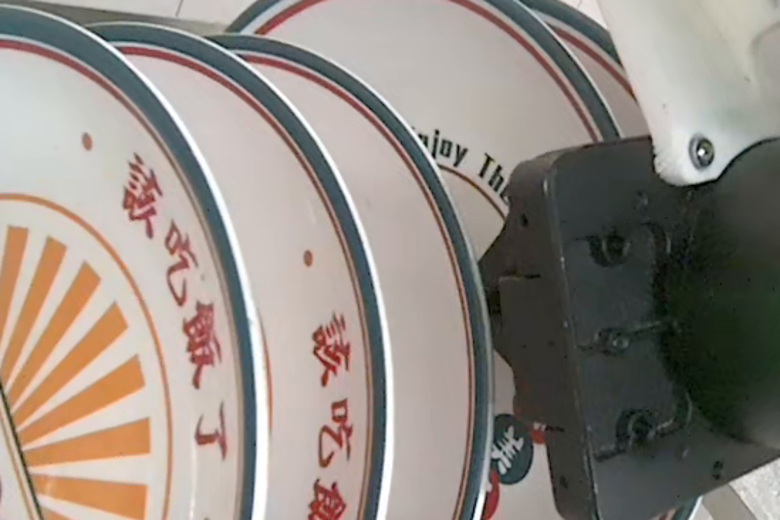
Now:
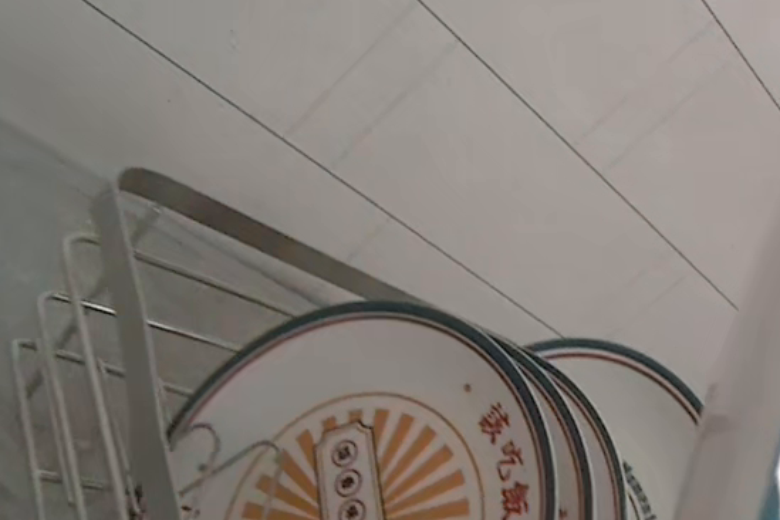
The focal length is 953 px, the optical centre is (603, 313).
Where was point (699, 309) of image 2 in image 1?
out of view
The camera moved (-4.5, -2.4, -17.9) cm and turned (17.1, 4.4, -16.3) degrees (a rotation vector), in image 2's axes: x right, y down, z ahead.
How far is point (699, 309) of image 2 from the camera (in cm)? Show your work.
Same point in image 1: out of view, so can't triangulate
Depth: about 87.5 cm
